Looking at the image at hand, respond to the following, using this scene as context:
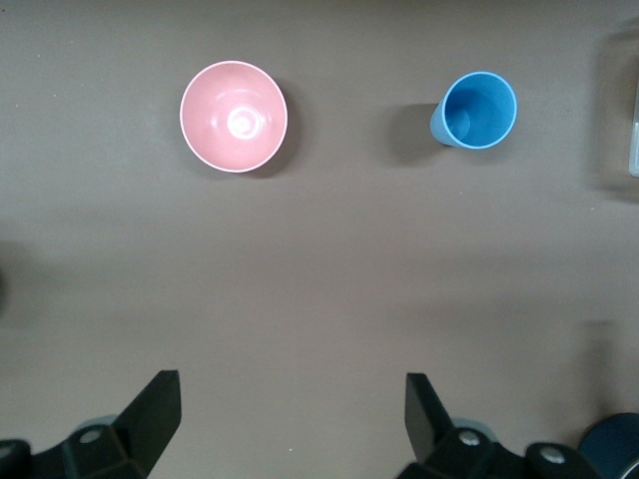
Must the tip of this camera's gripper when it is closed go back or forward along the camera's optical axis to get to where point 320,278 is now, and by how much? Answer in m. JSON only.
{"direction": "forward", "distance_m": 0.403}

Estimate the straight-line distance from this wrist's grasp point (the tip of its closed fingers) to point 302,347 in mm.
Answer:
433

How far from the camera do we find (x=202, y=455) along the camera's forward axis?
61.7 centimetres

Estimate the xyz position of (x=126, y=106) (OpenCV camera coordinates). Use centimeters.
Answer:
(-27.3, -18.8, 53.4)

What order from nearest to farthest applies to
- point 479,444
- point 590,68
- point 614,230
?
point 479,444, point 590,68, point 614,230

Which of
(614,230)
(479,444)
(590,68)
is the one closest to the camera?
(479,444)

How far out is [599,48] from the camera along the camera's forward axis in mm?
510

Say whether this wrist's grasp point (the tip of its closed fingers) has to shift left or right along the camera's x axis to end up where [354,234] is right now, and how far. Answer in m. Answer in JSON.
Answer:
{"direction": "right", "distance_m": 0.058}

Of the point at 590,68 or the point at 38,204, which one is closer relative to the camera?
the point at 590,68

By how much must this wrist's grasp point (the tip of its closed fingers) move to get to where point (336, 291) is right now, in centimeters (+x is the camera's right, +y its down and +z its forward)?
(3.3, 1.5, 40.6)

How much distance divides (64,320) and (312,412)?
15.98 inches

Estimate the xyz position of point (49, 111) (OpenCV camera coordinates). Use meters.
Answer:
(-0.383, -0.183, 0.537)

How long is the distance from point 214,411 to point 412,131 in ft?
1.70

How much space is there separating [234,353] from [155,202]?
0.25 m

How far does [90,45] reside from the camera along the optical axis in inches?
20.57

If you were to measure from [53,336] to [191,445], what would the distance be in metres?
0.27

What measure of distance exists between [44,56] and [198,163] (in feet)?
0.83

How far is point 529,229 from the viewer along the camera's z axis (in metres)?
0.55

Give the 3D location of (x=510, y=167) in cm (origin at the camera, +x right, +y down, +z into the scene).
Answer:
(26.3, -10.3, 53.6)

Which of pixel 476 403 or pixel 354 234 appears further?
pixel 476 403

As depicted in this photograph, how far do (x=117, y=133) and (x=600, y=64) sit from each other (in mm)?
667

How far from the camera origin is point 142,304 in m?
0.58

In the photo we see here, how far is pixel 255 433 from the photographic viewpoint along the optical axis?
609mm

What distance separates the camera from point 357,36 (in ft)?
1.69

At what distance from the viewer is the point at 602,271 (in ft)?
1.82

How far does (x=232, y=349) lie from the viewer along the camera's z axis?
587mm

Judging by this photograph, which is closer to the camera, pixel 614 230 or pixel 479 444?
pixel 479 444
